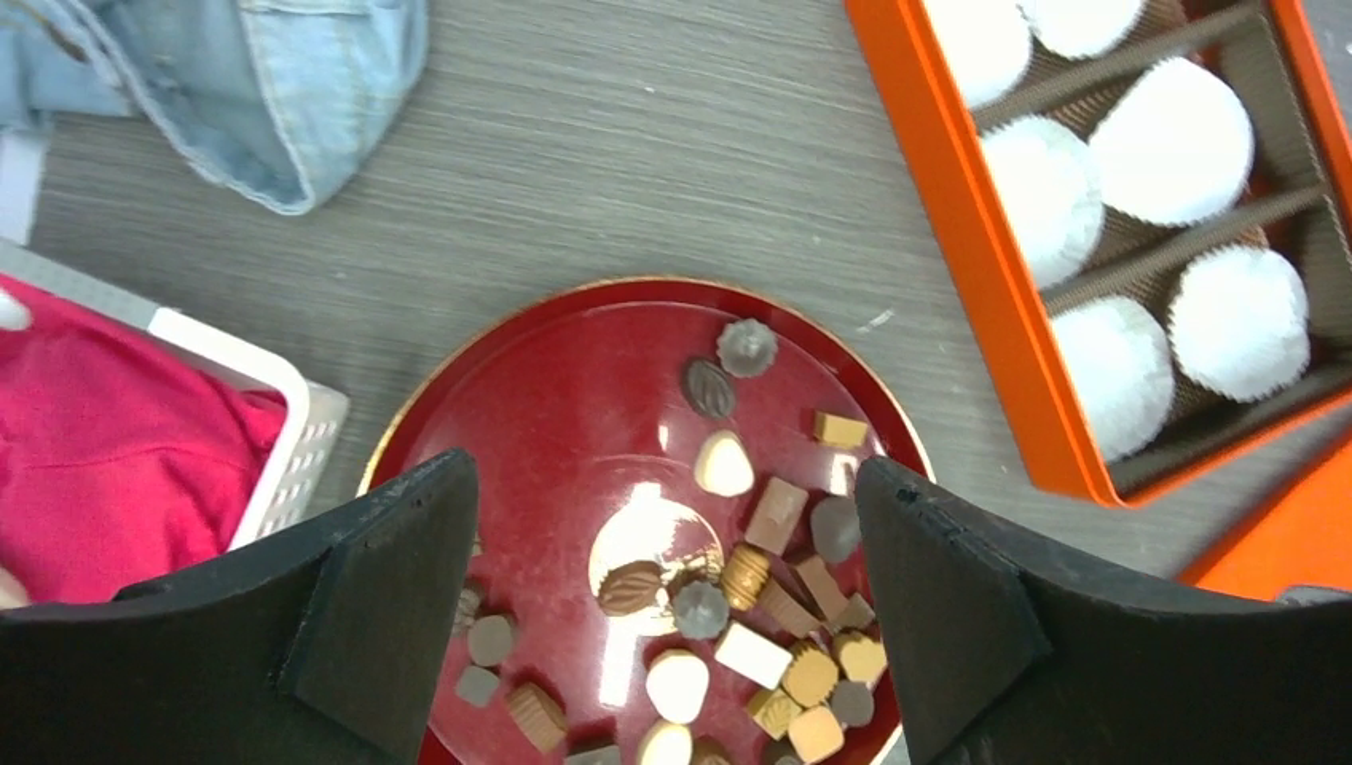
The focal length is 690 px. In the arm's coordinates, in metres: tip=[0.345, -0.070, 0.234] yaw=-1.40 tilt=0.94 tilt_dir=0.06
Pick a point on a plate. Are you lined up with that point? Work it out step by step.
Plate: at (555, 397)
Going straight down, the gripper lands at: (609, 444)
Offset right in the image: about -0.028 m
Offset up in the image: about 0.024 m
Image right, in the arm's axes = (cos(yaw), sin(yaw)) = (cos(-1.40), sin(-1.40)) = (0.170, -0.985)
Image up, in the arm's axes = (-sin(yaw), cos(yaw)) = (0.985, 0.170)
Move = offset right * image right + offset up * image up = -0.028 * (0.170, -0.985) + 0.024 * (0.985, 0.170) = (0.019, 0.032) m
Target = tip + move = (0.345, -0.070) + (0.019, 0.032) = (0.364, -0.038) m
Distance to move = sqrt(0.019^2 + 0.032^2) = 0.037 m
Lined up (within 0.02 m)? 0.037 >= 0.02, so no
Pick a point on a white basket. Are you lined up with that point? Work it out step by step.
White basket: at (251, 367)
Going straight down, the gripper lands at: (609, 444)
Offset right in the image: about -0.143 m
Offset up in the image: about 0.032 m
Image right, in the arm's axes = (cos(yaw), sin(yaw)) = (cos(-1.40), sin(-1.40)) = (0.170, -0.985)
Image up, in the arm's axes = (-sin(yaw), cos(yaw)) = (0.985, 0.170)
Move = offset right * image right + offset up * image up = -0.143 * (0.170, -0.985) + 0.032 * (0.985, 0.170) = (0.007, 0.146) m
Target = tip + move = (0.345, -0.070) + (0.007, 0.146) = (0.352, 0.076) m
Distance to move = sqrt(0.007^2 + 0.146^2) = 0.146 m
Lined up (within 0.02 m)? 0.146 >= 0.02, so no
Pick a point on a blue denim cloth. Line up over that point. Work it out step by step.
Blue denim cloth: at (270, 80)
Going straight down, the gripper lands at: (609, 444)
Offset right in the image: about -0.152 m
Offset up in the image: about 0.160 m
Image right, in the arm's axes = (cos(yaw), sin(yaw)) = (cos(-1.40), sin(-1.40)) = (0.170, -0.985)
Image up, in the arm's axes = (-sin(yaw), cos(yaw)) = (0.985, 0.170)
Move = offset right * image right + offset up * image up = -0.152 * (0.170, -0.985) + 0.160 * (0.985, 0.170) = (0.132, 0.177) m
Target = tip + move = (0.345, -0.070) + (0.132, 0.177) = (0.477, 0.107) m
Distance to move = sqrt(0.132^2 + 0.177^2) = 0.221 m
Lined up to begin with (within 0.02 m)? 0.221 >= 0.02, so no
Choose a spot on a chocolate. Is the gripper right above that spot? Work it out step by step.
Chocolate: at (707, 386)
Going straight down, the gripper lands at: (609, 444)
Offset right in the image: about 0.049 m
Offset up in the image: about 0.030 m
Image right, in the arm's axes = (cos(yaw), sin(yaw)) = (cos(-1.40), sin(-1.40)) = (0.170, -0.985)
Image up, in the arm's axes = (-sin(yaw), cos(yaw)) = (0.985, 0.170)
Move = offset right * image right + offset up * image up = 0.049 * (0.170, -0.985) + 0.030 * (0.985, 0.170) = (0.038, -0.043) m
Target = tip + move = (0.345, -0.070) + (0.038, -0.043) = (0.383, -0.113) m
Distance to move = sqrt(0.038^2 + (-0.043)^2) = 0.057 m
Lined up (within 0.02 m)? 0.057 >= 0.02, so no
